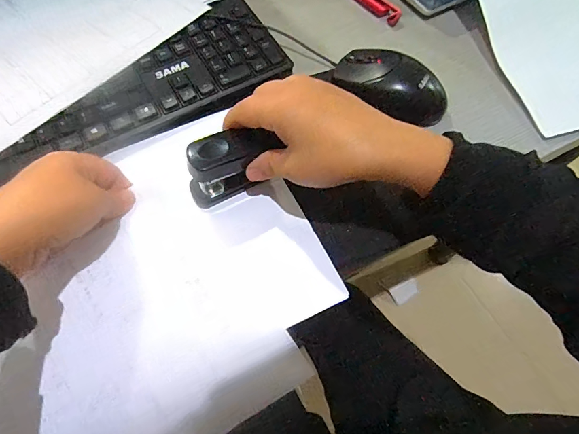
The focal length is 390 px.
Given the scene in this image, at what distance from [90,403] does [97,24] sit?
1.195 feet

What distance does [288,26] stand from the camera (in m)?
0.449

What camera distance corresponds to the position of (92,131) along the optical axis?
0.337m

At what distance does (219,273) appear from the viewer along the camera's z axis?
30.3 cm

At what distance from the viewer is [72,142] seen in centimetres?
33.3

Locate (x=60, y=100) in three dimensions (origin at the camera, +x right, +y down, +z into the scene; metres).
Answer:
(-0.212, -0.108, 0.343)

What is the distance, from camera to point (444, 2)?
426mm

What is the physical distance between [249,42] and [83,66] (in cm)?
16.6

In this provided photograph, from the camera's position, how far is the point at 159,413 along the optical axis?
0.283 meters

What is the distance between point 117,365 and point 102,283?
0.196 ft

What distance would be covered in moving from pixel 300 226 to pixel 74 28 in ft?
1.061

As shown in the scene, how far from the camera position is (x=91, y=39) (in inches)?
14.99

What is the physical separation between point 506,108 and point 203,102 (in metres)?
0.300

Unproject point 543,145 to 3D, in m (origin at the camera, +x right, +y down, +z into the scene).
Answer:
(0.237, -0.067, 0.380)

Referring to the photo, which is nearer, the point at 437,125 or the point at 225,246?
the point at 225,246

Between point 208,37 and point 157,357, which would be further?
point 208,37

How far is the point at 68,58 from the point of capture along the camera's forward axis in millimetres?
366

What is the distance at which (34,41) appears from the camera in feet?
1.251

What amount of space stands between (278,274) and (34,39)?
1.161ft

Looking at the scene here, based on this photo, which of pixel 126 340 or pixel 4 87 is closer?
pixel 126 340

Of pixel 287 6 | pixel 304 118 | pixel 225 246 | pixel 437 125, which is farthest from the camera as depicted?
pixel 287 6

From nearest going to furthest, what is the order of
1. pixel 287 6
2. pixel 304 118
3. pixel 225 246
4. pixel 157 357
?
pixel 304 118
pixel 157 357
pixel 225 246
pixel 287 6

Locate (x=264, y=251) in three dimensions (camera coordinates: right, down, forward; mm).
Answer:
(-21, 28, 318)
